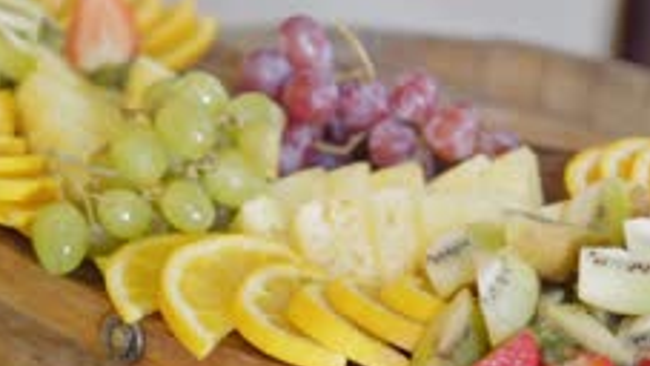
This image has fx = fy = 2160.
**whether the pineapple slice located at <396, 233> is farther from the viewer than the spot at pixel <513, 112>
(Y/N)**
N

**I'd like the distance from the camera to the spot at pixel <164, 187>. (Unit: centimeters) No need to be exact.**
86 centimeters

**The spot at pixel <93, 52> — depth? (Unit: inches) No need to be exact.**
39 inches

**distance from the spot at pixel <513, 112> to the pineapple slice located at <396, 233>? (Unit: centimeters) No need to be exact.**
21 centimeters

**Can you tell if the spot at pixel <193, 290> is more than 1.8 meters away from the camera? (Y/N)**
N

